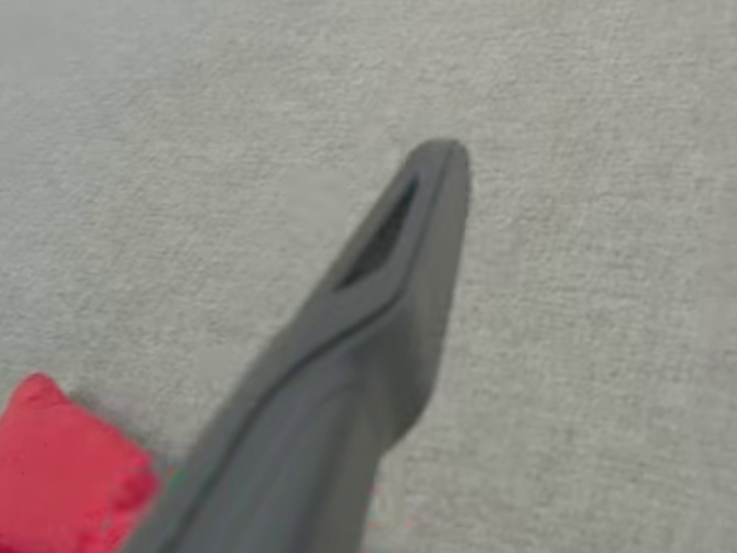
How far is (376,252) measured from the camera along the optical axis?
0.313 feet

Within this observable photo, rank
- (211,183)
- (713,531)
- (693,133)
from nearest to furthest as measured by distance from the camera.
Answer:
(713,531)
(693,133)
(211,183)

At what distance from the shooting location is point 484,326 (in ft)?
0.82

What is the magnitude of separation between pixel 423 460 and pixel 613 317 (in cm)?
5.7

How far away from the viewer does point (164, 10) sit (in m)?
0.49

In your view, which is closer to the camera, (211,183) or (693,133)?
(693,133)

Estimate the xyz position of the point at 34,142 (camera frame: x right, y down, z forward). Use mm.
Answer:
(-142, -61, 451)

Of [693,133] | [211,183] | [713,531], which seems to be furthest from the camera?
[211,183]

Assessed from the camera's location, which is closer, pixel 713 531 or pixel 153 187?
pixel 713 531

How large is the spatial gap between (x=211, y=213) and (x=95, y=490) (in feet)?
0.35

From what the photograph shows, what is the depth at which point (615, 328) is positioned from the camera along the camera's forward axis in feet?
0.75

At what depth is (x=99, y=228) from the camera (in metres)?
0.38

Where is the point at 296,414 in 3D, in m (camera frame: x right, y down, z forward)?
(-0.005, 0.011, 0.080)

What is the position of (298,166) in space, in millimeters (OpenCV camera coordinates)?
(-24, -39, 339)

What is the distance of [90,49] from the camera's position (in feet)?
1.64

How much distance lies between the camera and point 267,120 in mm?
370

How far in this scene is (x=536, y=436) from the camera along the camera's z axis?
0.22 meters

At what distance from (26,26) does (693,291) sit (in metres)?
0.47

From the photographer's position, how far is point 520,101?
0.30 metres

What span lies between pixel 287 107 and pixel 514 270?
0.15m

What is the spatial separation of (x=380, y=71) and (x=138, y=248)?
10.4 cm

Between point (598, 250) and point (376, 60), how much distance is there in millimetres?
150
